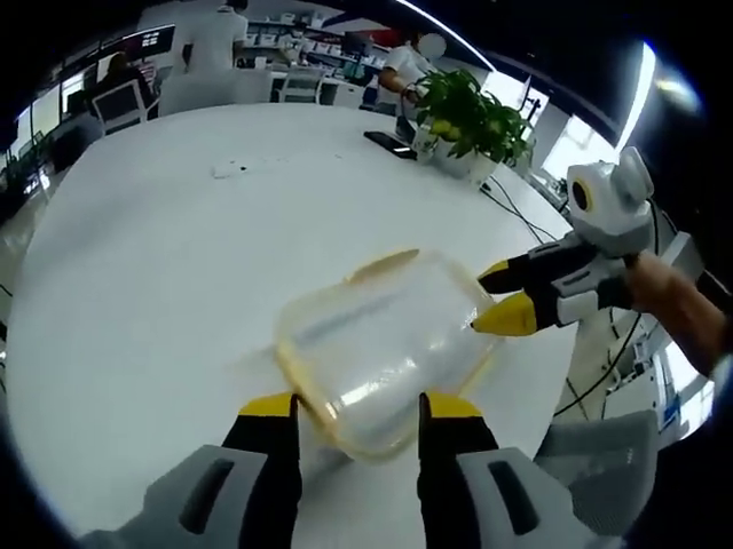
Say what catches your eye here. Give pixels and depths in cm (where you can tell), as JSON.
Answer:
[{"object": "potted plant", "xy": [465, 114], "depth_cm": 48.7}, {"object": "white round table", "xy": [171, 264], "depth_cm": 19.6}, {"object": "yellow latch", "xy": [383, 267]}, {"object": "clear plastic container", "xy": [383, 344]}]

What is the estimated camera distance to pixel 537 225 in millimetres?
695

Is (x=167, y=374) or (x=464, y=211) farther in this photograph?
(x=464, y=211)

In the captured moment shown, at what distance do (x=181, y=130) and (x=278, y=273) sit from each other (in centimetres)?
56.3

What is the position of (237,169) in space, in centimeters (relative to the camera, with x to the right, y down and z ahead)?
(-20.8, -18.9, 33.2)

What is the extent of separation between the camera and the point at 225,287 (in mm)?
205

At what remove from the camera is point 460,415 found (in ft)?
0.267

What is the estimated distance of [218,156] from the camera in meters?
0.347

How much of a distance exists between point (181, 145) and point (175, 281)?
392 mm

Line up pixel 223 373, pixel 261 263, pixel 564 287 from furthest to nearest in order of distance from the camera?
1. pixel 261 263
2. pixel 223 373
3. pixel 564 287

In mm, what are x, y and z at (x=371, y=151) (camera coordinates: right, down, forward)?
(22, -332, 547)

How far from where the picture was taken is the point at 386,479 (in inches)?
5.69

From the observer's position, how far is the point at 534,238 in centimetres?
59.0

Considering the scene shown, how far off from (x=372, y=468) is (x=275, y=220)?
11.25 inches

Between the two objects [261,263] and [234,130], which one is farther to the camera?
[234,130]

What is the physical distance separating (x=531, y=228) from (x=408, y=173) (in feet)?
1.551

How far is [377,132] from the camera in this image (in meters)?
0.660

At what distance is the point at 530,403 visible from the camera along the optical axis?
0.747 feet
